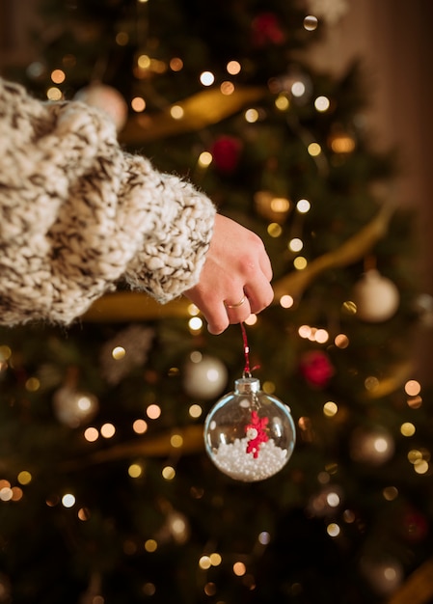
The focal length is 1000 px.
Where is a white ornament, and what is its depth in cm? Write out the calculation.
Position in the image: (105, 102)
Endpoints: (83, 88), (126, 117)
Size in pixels = √((126 - 83)² + (117 - 88)²) = 52 px
Real size ≈ 7.1 cm
Distance = focal length · real size / size in pixels = 1000 · 7.1 / 52 = 136.5 cm
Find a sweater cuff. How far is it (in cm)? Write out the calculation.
Position in the image: (169, 235)
Endpoints: (167, 301), (173, 176)
Size in pixels = √((173 - 167)² + (301 - 176)²) = 125 px
Real size ≈ 9.7 cm
Distance = focal length · real size / size in pixels = 1000 · 9.7 / 125 = 77.6 cm
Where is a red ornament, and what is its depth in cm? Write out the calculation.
Position in the image: (256, 433)
Endpoints: (254, 457), (257, 412)
Size in pixels = √((257 - 254)² + (457 - 412)²) = 45 px
Real size ≈ 4.0 cm
Distance = focal length · real size / size in pixels = 1000 · 4.0 / 45 = 88.9 cm
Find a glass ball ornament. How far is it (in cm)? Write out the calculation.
Position in the image: (249, 432)
Endpoints: (244, 376), (253, 481)
Size in pixels = √((253 - 244)² + (481 - 376)²) = 105 px
Real size ≈ 9.4 cm
Distance = focal length · real size / size in pixels = 1000 · 9.4 / 105 = 89.5 cm
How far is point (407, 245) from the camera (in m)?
1.518
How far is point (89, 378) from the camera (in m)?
1.383
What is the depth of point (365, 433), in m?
1.471
